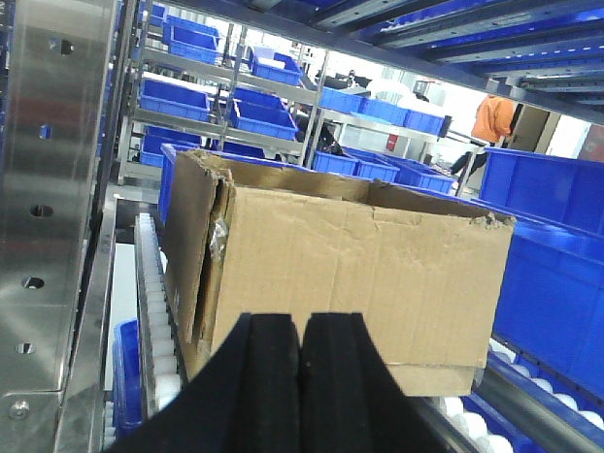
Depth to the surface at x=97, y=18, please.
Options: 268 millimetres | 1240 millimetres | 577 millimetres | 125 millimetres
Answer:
268 millimetres
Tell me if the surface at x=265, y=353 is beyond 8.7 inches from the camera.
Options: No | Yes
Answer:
No
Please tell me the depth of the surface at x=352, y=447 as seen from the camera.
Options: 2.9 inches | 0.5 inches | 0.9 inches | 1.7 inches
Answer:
2.9 inches
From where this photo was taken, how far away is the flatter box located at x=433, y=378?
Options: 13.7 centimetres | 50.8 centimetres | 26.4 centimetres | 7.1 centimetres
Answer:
50.8 centimetres
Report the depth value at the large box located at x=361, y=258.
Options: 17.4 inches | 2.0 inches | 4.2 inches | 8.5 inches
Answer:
17.4 inches
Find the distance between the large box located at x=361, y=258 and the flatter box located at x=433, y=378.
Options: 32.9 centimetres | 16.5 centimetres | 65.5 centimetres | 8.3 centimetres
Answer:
16.5 centimetres
